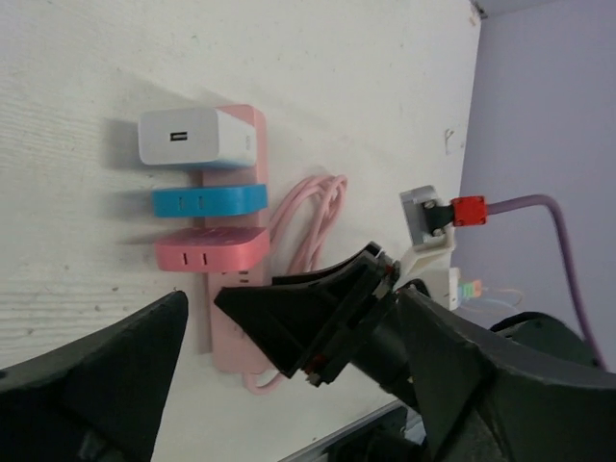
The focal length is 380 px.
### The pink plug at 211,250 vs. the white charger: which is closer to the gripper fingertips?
pink plug

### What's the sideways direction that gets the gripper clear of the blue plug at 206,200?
right

